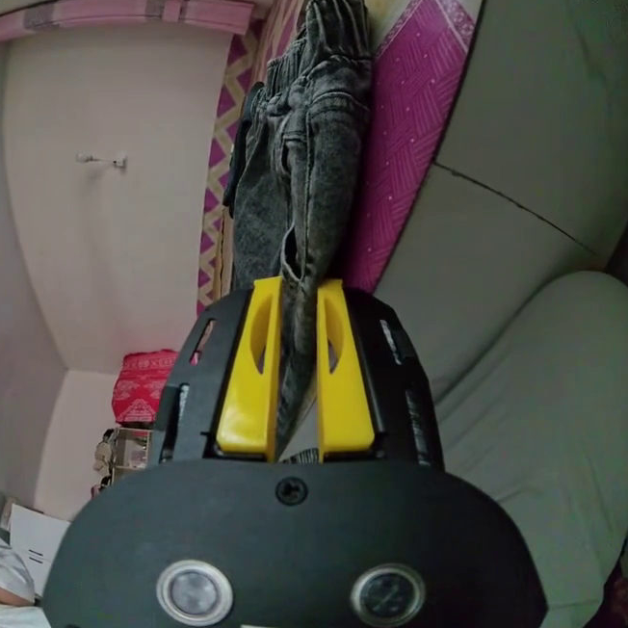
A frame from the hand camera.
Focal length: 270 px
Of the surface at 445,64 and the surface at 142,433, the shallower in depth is the surface at 445,64.
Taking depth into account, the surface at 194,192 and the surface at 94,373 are 3.39m apart.
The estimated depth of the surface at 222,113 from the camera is 1.98m.
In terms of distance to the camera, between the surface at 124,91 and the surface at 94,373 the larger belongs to the surface at 94,373.
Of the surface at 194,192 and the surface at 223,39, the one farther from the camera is the surface at 194,192.
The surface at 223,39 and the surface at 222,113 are 0.73m apart.
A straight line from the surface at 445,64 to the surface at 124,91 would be 2.88m long.
